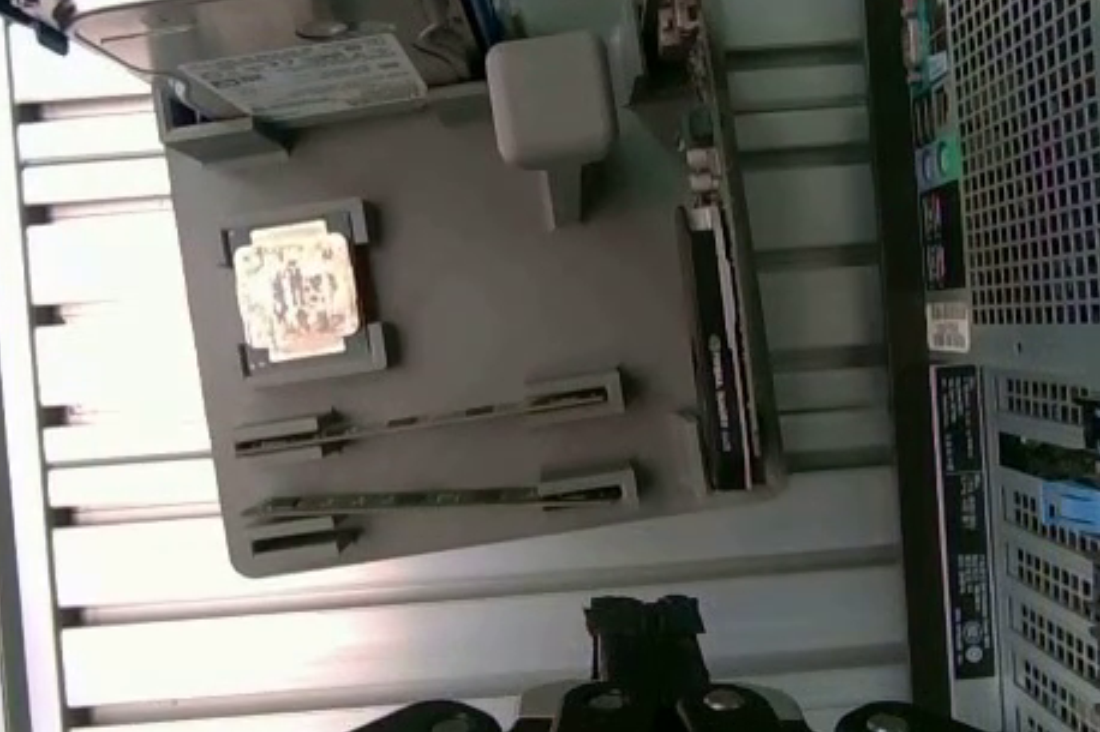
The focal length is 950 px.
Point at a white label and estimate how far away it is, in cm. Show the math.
Location: (351, 73)
Edges: (219, 95), (411, 63)
Span in the image = √((411 - 219)² + (95 - 63)²) = 195 px
Actual span ≈ 6.2 cm
Distance from the camera = focal length × actual span / span in the image = 950 × 6.2 / 195 = 30.2 cm
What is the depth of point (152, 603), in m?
0.374
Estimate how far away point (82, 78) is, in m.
0.369
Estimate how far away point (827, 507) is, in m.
0.373
